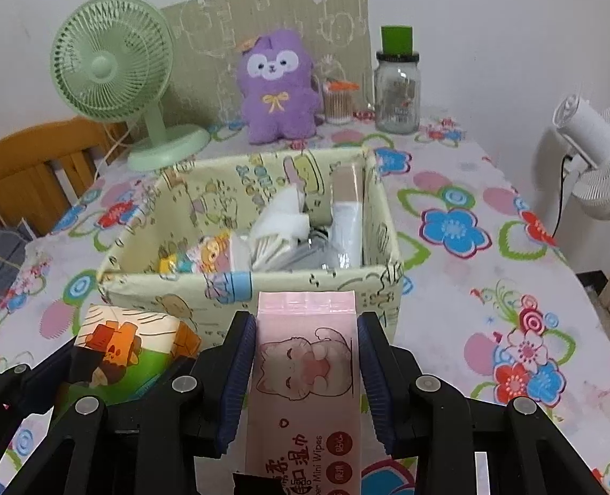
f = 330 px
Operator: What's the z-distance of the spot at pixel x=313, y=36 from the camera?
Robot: Maybe 0.53 m.
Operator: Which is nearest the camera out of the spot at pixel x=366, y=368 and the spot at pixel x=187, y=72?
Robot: The spot at pixel x=366, y=368, by the look of it.
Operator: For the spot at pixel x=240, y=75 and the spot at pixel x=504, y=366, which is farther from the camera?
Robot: The farther one is the spot at pixel x=240, y=75.
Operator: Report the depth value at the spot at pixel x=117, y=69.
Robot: Maybe 0.37 m.
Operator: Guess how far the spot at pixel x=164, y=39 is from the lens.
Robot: The camera is 0.38 m from the spot at pixel x=164, y=39.
